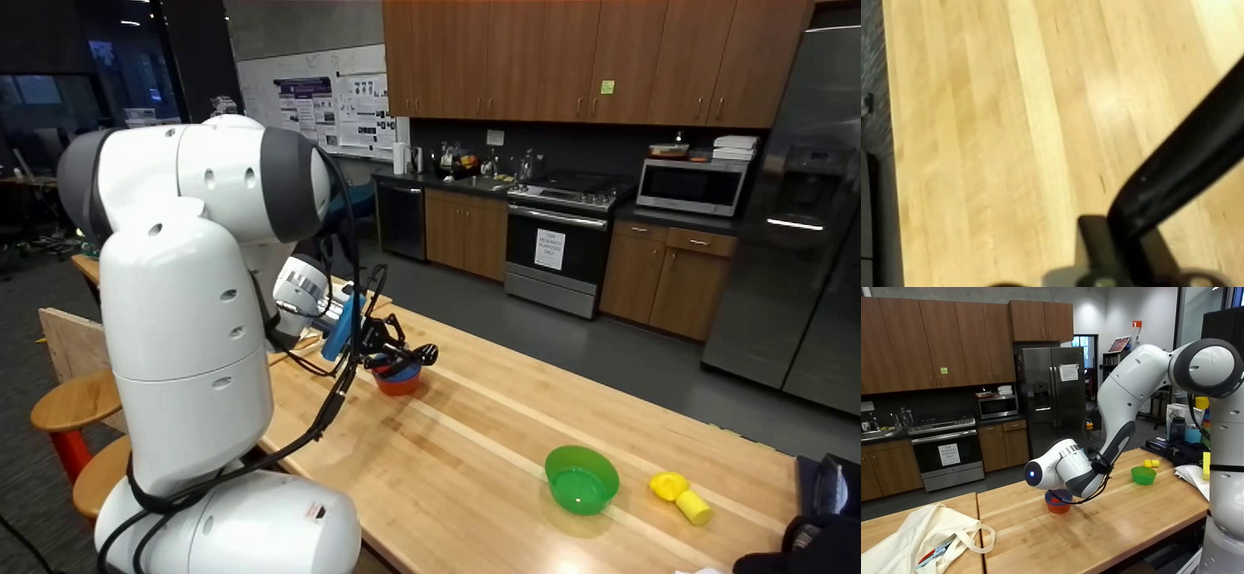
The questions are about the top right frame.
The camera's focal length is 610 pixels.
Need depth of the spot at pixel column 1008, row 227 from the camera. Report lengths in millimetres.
404 millimetres
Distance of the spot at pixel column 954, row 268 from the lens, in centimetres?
43.9 centimetres
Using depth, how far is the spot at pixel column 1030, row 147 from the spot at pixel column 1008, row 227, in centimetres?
5.6 centimetres
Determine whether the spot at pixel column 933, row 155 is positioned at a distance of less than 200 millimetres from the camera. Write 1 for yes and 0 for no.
0
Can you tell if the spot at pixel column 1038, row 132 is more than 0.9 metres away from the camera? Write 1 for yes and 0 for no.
0
